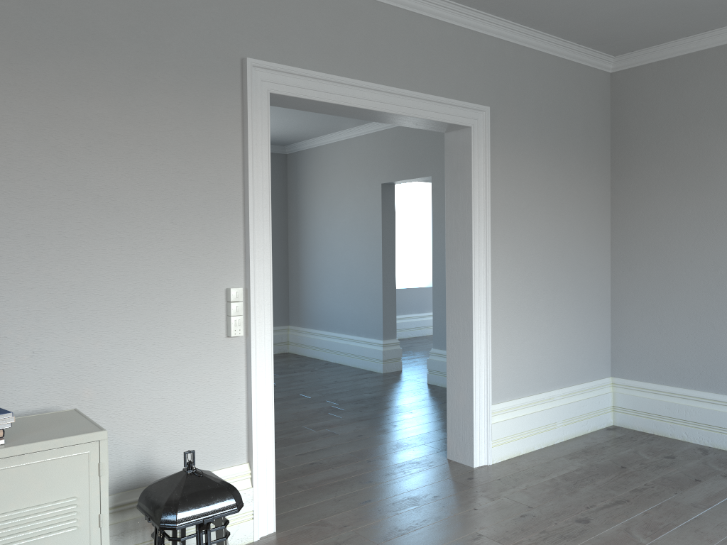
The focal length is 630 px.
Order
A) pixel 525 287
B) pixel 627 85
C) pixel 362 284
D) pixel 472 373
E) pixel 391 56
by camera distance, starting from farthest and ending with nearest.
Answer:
1. pixel 362 284
2. pixel 627 85
3. pixel 525 287
4. pixel 472 373
5. pixel 391 56

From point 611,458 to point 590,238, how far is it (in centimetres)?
155

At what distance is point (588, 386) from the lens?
458 centimetres

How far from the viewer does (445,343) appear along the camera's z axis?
6167 mm

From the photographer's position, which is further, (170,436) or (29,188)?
(170,436)

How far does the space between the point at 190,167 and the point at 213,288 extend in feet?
1.75

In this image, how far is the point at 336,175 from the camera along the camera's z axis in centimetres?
753

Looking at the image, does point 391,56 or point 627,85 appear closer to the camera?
point 391,56

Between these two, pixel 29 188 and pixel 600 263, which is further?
pixel 600 263

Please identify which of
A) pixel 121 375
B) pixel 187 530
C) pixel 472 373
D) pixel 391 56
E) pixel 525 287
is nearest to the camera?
pixel 187 530

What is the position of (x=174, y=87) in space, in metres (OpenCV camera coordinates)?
(-0.80, -0.77, 2.67)

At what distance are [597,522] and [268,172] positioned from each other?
2299 mm

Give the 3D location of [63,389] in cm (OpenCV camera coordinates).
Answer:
(-115, 47, 241)

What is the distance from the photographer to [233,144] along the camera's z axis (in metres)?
2.84

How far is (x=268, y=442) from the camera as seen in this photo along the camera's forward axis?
295cm

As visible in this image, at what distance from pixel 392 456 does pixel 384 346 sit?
2.87 m

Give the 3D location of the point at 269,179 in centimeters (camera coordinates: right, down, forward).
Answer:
(-44, -42, 294)

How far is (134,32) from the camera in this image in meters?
2.56

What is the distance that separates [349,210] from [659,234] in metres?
3.68

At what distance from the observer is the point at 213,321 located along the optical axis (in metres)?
2.79

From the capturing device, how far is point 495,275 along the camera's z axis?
3956 mm

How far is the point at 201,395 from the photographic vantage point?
2.76m

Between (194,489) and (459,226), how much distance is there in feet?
7.51
